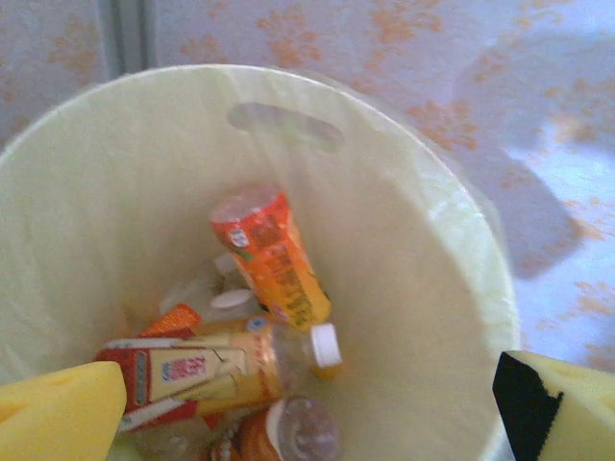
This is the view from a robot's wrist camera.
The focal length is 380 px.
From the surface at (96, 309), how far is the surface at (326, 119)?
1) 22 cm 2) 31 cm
1)
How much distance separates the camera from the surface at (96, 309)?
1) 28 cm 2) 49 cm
1)
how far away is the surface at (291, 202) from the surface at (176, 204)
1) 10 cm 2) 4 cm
1)
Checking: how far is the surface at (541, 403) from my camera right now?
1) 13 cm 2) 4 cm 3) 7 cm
3)
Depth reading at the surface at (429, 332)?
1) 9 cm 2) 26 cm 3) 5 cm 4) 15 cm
2)
